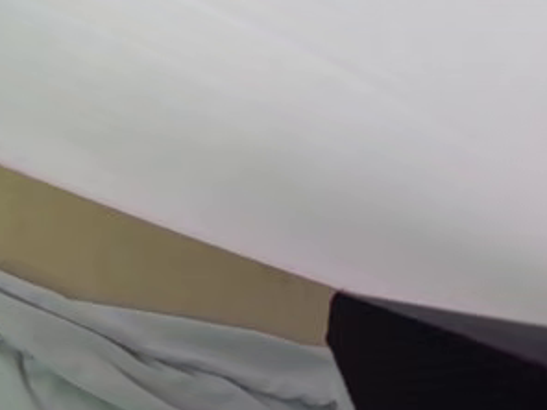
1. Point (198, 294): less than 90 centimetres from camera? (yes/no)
yes
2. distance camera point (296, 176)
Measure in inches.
26.4
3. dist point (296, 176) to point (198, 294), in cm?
15.9
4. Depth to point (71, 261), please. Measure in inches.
21.8
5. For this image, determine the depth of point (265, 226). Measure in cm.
71.2
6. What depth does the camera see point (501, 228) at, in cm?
79.6
